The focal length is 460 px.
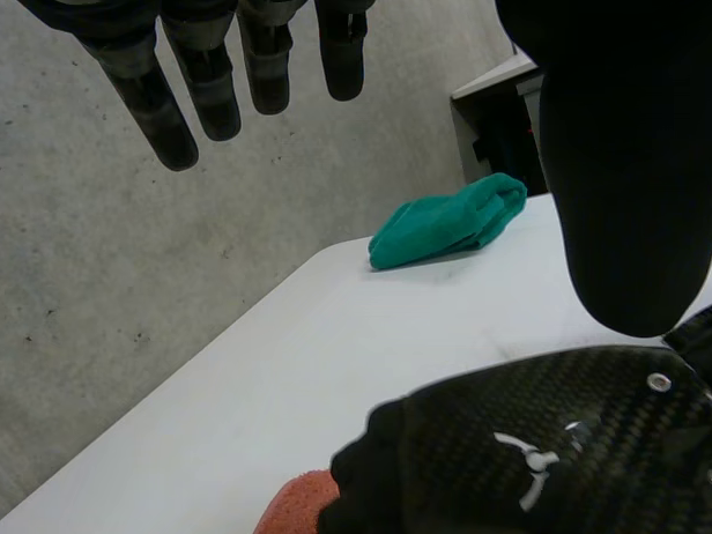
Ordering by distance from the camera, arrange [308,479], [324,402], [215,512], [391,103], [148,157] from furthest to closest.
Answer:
[391,103]
[148,157]
[324,402]
[215,512]
[308,479]

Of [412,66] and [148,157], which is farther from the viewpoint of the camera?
[412,66]

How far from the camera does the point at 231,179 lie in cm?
81.9

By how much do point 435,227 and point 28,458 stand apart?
0.57 metres

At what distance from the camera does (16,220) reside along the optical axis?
1.793ft

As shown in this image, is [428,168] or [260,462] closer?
[260,462]

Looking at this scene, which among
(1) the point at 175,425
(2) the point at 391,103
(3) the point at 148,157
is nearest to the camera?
(1) the point at 175,425

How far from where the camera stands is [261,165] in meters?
0.88

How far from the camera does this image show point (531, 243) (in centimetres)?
56.8

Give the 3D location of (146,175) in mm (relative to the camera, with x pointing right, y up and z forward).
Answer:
(-319, 140, 688)

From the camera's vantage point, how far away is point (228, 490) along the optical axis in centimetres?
37.3

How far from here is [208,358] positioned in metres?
0.67

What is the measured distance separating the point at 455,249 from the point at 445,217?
0.07 meters

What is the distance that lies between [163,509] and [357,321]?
11.12 inches

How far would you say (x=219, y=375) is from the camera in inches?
23.48

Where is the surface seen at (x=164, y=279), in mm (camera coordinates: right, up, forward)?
(-291, -19, 689)

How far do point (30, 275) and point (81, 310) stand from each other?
0.07m

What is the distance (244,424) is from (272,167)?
0.57 metres

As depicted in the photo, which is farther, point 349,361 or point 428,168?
point 428,168

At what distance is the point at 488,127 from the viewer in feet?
5.83

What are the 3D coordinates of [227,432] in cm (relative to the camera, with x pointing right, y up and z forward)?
(-13.0, -16.8, 45.6)

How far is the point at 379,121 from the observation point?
1247 millimetres

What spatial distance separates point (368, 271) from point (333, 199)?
0.37 m
